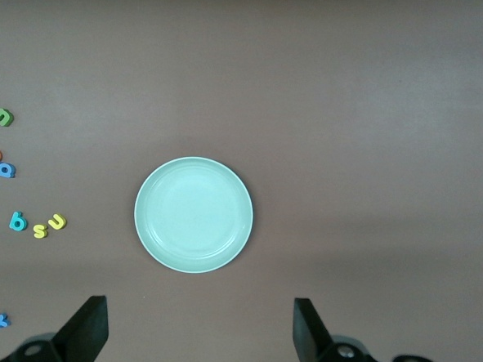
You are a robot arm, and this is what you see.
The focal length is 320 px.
With the gripper as reference, the round mint-green plate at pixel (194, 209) sits to the left.
Projected onto the approach axis, the distance from the fingertips to the round mint-green plate comes to 38.8 centimetres.
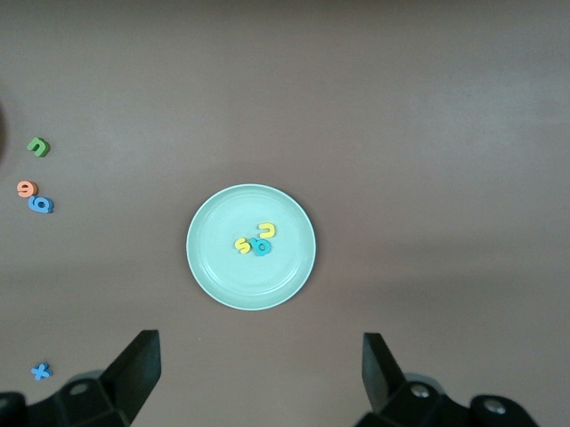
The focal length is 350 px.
With the gripper as reference, the round mint-green plate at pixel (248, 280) sits to the left.
Projected onto the approach axis, the distance from the fingertips to the round mint-green plate comes to 38.7 centimetres.
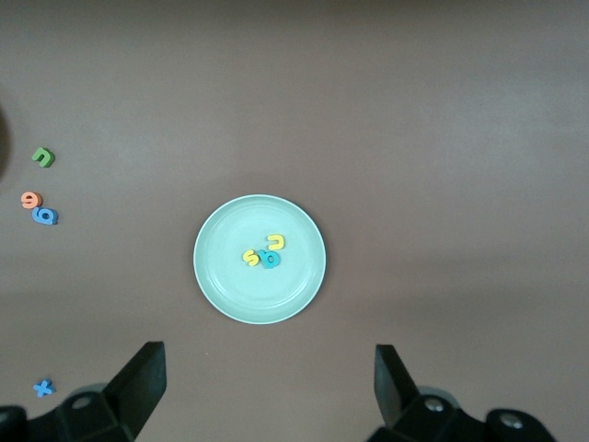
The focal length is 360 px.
With the gripper as reference, the round mint-green plate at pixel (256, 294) sits to the left.
Projected onto the approach axis, the distance from the fingertips to the round mint-green plate comes to 39.1 centimetres.
